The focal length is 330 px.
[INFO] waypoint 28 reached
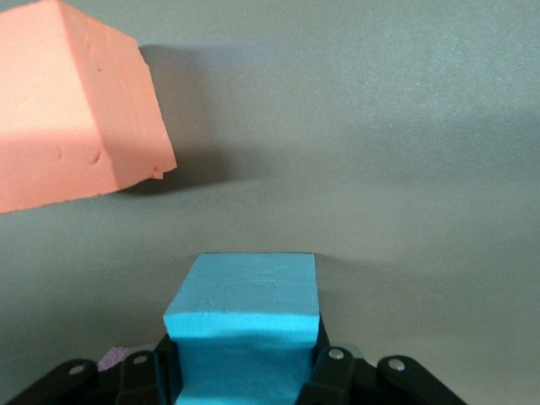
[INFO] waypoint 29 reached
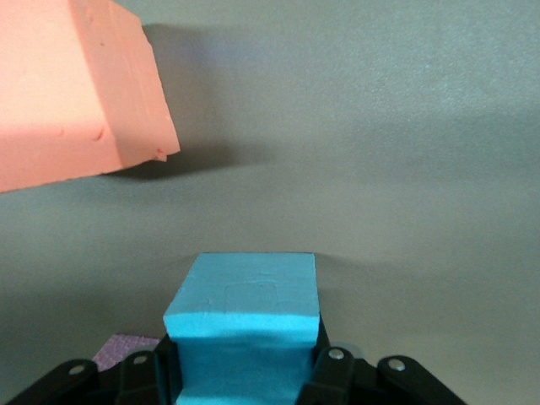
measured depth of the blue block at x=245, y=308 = 4.8 in
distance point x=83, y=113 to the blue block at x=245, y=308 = 3.4 in
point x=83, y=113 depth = 4.1 in
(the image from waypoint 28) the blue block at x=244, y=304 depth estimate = 4.9 in
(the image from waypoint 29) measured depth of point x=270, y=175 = 6.4 in
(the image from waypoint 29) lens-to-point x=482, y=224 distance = 6.3 in
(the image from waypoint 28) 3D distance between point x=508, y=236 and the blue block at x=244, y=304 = 5.3 in
